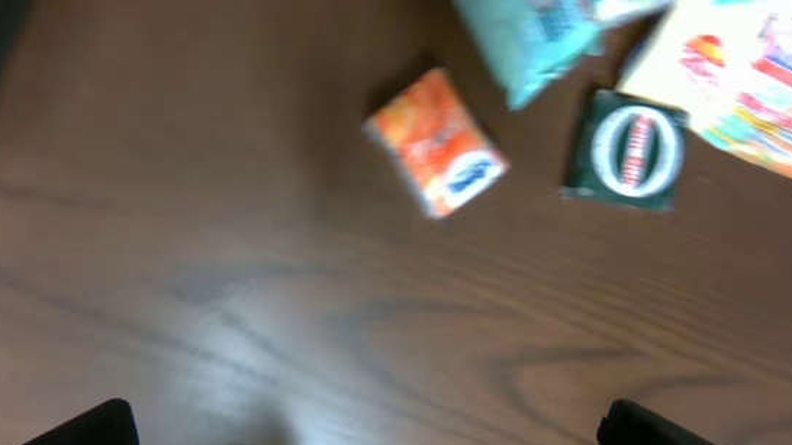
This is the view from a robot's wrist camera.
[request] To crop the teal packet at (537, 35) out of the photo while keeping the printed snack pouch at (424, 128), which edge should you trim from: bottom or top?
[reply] top
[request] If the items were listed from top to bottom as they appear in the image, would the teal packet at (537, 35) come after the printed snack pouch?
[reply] no
